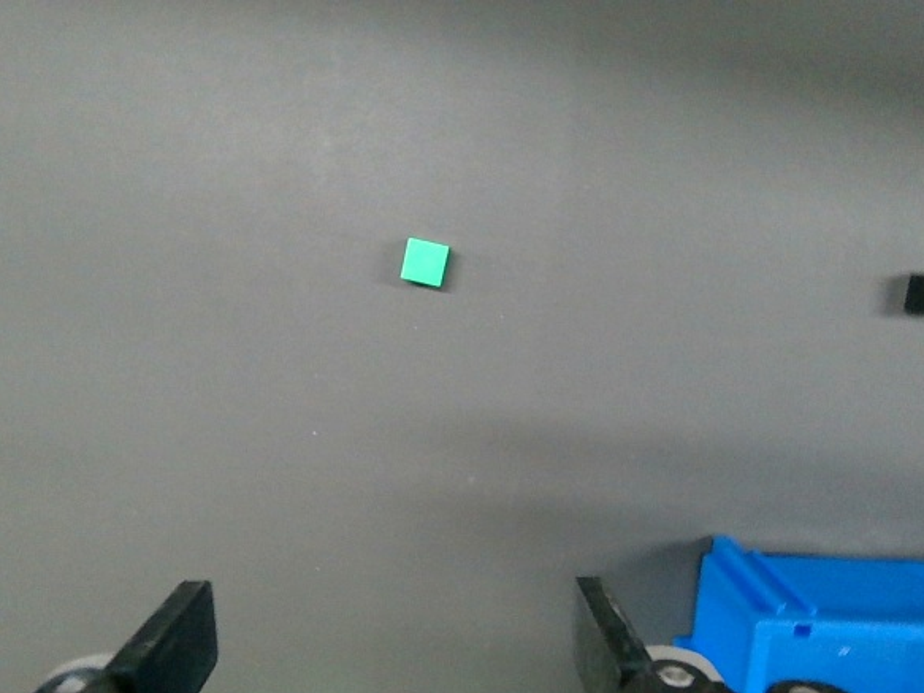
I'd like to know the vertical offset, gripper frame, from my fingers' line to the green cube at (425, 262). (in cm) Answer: up 13.7 centimetres
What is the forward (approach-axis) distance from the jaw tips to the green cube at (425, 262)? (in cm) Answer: 38.0 centimetres
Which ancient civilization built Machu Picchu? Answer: Machu Picchu was built by the Inca.
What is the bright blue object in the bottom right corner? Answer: It looks like a blue plastic bin, only partly in view.
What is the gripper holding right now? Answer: The gripper isn't holding anything.
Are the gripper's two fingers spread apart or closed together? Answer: Spread apart
